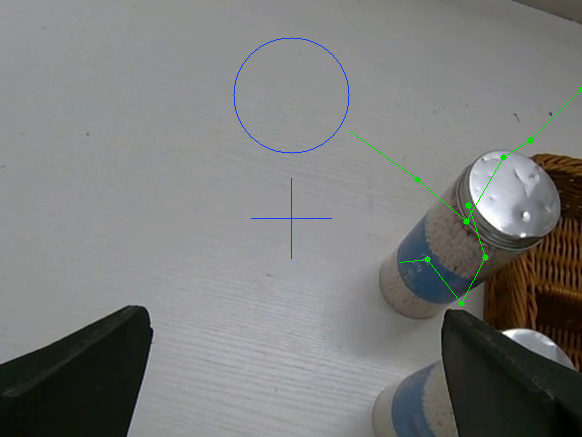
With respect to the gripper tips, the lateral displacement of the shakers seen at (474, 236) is 9.4 cm right.
